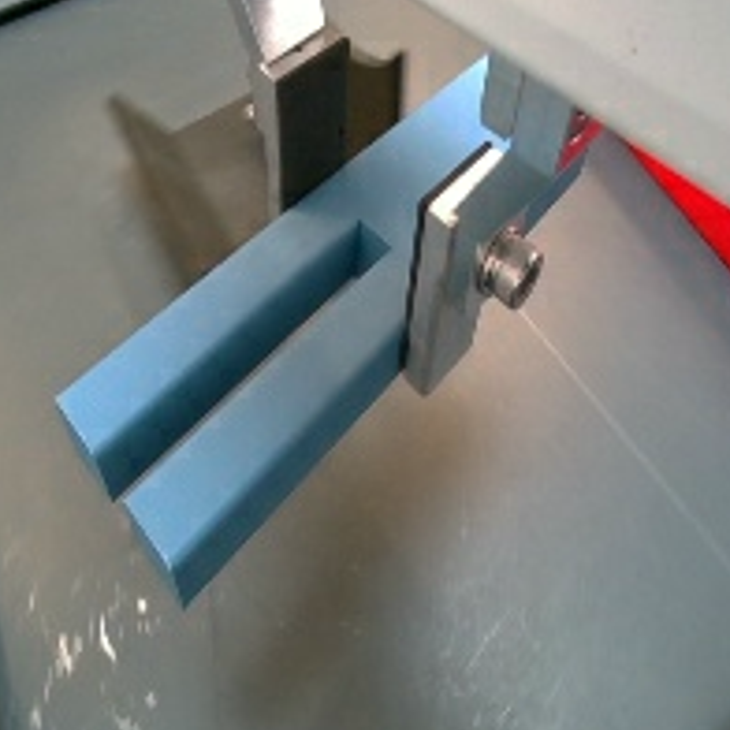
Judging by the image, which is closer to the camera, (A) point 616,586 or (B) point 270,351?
(B) point 270,351

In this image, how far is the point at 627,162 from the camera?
33.1 cm

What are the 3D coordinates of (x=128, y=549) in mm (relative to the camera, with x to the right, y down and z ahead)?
(-94, 55, 224)

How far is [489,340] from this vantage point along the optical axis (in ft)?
0.896

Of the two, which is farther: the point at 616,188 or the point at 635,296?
the point at 616,188

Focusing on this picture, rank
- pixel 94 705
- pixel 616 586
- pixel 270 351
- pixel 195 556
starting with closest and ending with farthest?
pixel 195 556 → pixel 270 351 → pixel 94 705 → pixel 616 586

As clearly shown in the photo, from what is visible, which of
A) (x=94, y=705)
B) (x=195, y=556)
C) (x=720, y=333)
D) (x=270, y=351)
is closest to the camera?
(x=195, y=556)

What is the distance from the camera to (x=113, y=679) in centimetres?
20.0

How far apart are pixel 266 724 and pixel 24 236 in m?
0.239

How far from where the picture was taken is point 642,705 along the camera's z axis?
7.82 inches

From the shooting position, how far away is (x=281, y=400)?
0.406 feet

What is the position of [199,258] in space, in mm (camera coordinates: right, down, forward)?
(-71, -34, 247)

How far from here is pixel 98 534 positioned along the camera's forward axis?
227 millimetres

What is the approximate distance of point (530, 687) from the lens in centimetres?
20.1

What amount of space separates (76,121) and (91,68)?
4.2 cm

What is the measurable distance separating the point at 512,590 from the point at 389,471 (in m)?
0.059

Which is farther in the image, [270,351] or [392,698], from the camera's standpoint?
[392,698]

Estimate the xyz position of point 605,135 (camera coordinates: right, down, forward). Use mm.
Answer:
(135, -97, 342)

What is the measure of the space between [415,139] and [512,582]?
4.95 inches

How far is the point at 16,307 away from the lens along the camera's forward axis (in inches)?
11.15

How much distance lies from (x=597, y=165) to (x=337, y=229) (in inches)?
9.03

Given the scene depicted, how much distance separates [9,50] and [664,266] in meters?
0.425

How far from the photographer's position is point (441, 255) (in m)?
0.118
